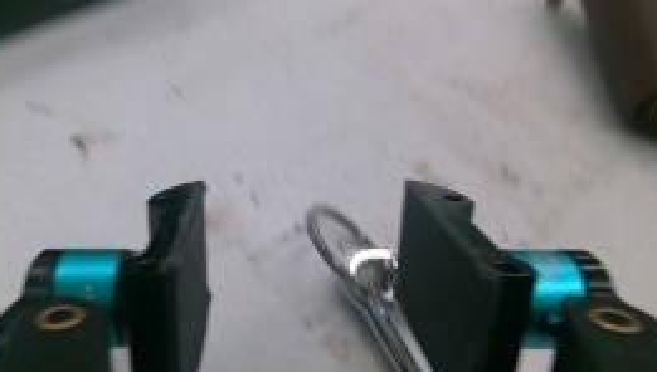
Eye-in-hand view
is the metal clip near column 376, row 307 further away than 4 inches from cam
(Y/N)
Y.
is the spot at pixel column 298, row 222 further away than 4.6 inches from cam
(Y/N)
Y.
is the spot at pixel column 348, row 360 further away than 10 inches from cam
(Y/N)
N.
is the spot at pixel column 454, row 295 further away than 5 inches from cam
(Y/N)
N.
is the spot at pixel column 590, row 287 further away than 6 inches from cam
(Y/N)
N.
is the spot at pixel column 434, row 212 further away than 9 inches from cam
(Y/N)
N.
